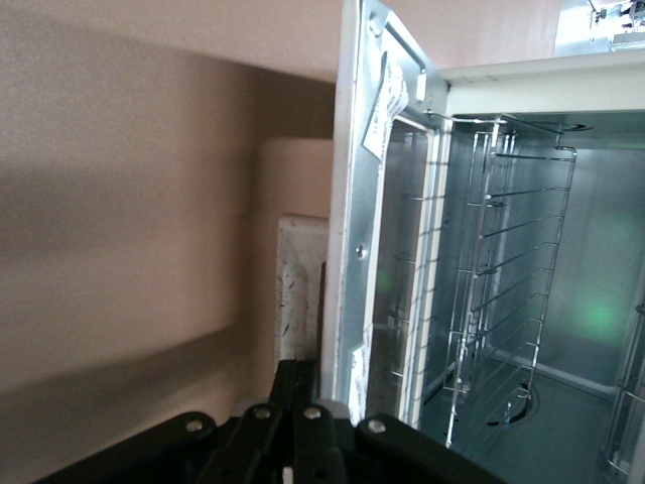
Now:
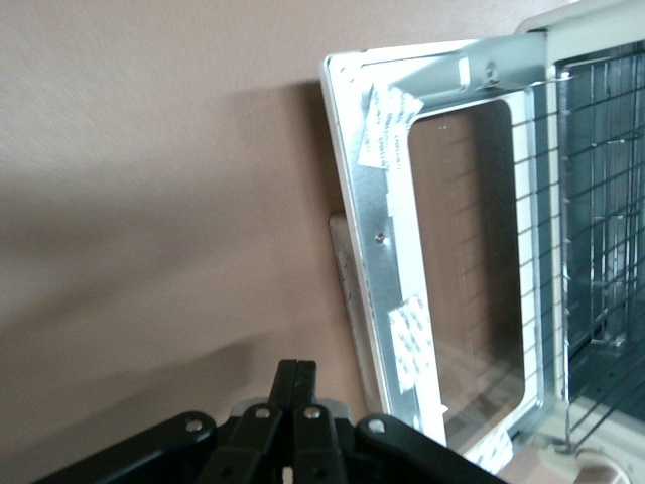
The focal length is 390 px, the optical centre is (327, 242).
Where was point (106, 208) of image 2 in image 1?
out of view
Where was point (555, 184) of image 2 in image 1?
[438, 229]
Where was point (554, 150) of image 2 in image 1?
[442, 198]
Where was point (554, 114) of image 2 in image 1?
[446, 164]
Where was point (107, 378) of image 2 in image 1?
out of view
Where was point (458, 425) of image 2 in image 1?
hidden
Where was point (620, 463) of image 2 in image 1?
out of view
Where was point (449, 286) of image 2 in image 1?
hidden
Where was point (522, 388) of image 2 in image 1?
hidden
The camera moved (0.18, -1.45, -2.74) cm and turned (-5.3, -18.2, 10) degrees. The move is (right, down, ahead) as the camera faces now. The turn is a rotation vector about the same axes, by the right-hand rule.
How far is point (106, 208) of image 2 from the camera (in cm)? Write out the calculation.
In image 1: out of view, so can't triangulate
Estimated depth: about 15.5 cm
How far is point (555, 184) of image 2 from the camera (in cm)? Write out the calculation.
In image 1: (438, 229)
Lens distortion: small
Without the rotation = (438, 229) rotated by (5.3, 18.2, -10) degrees = (584, 153)
Shift in y = 153 - 184 = -31 px
Pixels from centre = 153 - 242 = -89 px
Depth = (focal length * move down - pixels from centre * move ahead) / shift = (390 * (-1.45) - (-89) * (-2.74)) / (-31) = (-565.5 - 243.86) / (-31) = -809.36 / (-31) = 26.1 cm
